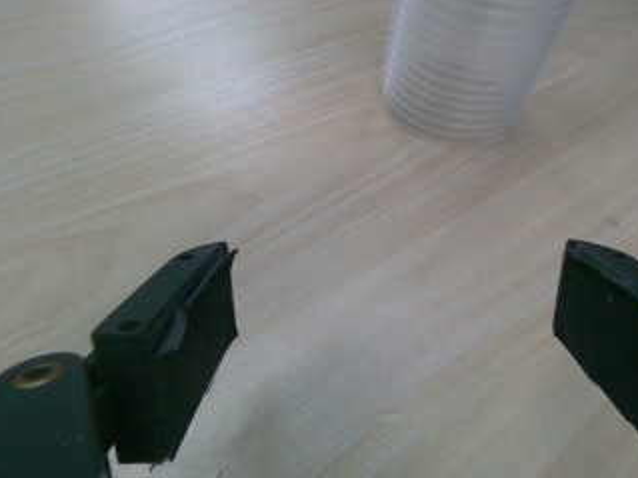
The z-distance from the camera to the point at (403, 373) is 14 centimetres.
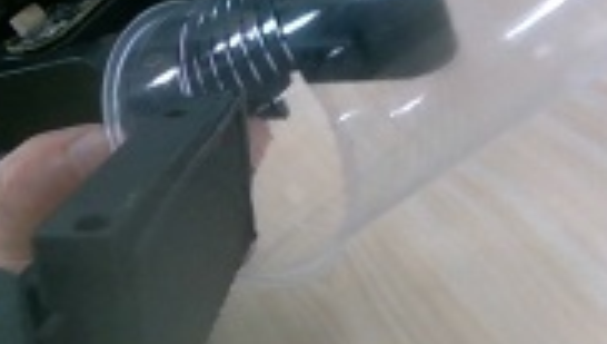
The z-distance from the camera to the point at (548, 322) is 24 centimetres.
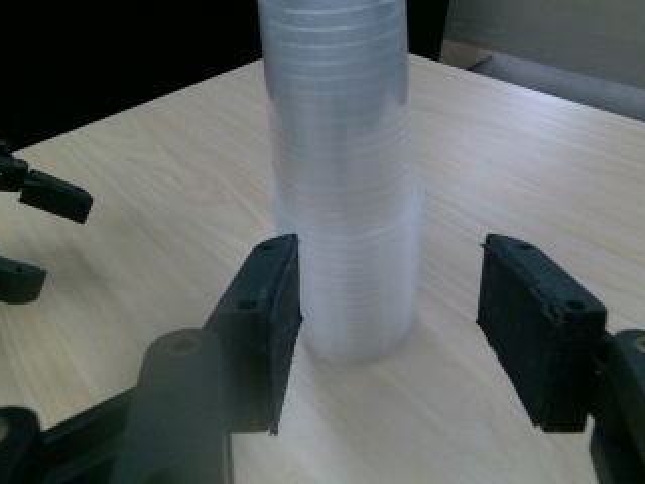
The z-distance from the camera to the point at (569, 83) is 156 centimetres.
